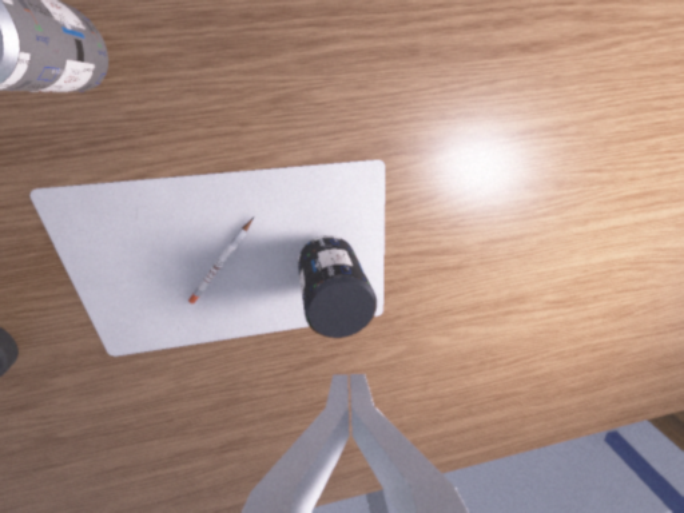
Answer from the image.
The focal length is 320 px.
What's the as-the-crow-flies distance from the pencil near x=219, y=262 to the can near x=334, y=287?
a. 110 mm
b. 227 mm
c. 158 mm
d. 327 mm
c

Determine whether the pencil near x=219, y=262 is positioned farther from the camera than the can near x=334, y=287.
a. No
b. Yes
b

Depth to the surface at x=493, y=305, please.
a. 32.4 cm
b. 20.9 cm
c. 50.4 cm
c

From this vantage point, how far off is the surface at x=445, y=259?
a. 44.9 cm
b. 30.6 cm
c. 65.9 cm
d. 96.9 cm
a

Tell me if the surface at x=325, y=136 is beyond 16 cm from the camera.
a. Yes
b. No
a

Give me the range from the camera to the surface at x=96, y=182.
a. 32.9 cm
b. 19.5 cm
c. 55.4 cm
a

